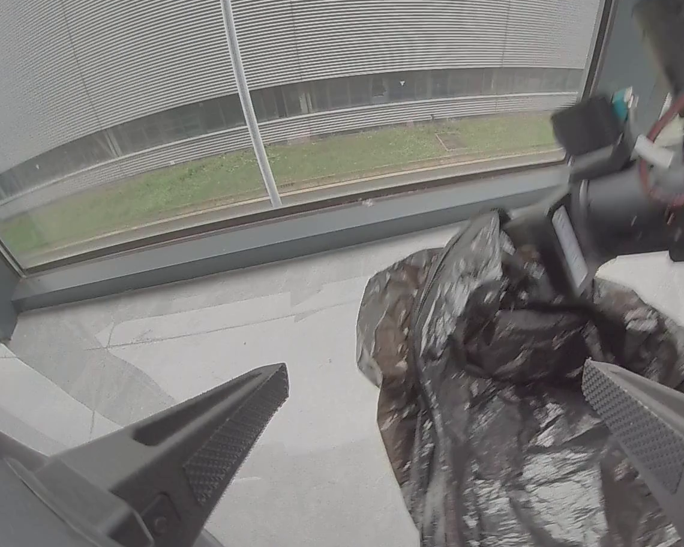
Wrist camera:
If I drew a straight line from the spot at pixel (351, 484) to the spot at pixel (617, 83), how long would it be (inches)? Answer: I get 31.7 in.
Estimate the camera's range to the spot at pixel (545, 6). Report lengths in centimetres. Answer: 33.4 cm or so.
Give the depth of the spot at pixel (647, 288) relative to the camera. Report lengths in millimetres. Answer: Roughly 391 mm.
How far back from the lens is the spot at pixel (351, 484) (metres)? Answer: Approximately 0.349 m.
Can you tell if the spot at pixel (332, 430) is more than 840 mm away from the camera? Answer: No
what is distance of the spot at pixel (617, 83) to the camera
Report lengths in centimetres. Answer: Its depth is about 36.4 cm.
